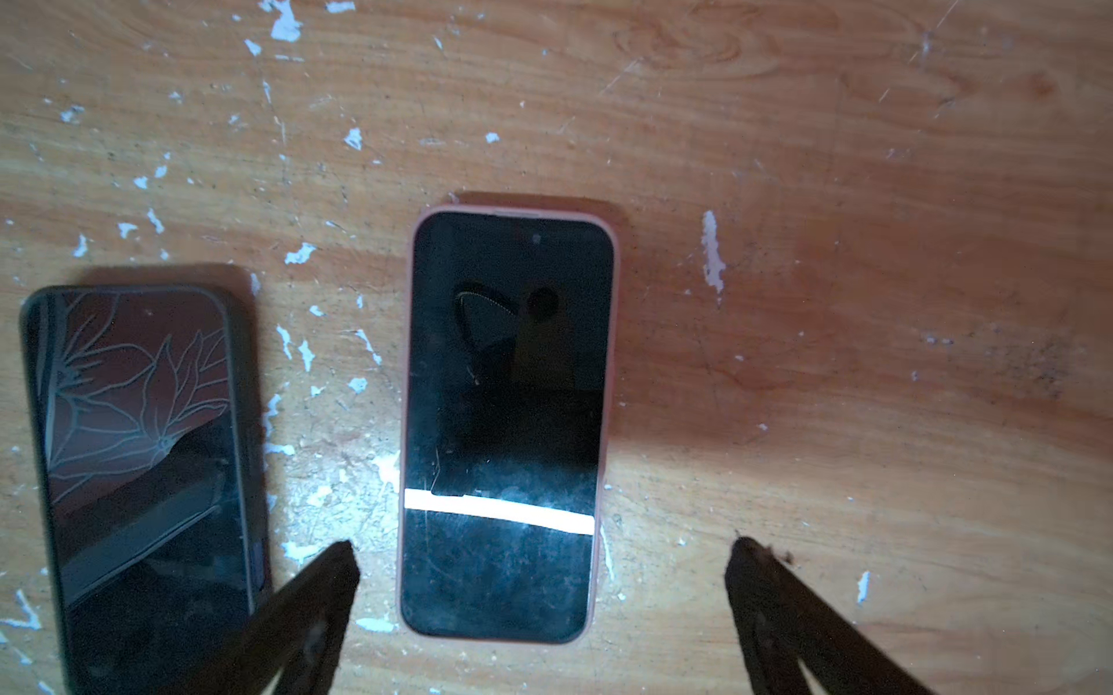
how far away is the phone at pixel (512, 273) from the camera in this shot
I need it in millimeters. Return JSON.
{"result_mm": 139}
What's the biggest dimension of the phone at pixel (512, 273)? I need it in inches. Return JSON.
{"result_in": 6.0}
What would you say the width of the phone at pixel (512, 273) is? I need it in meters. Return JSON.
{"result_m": 0.073}
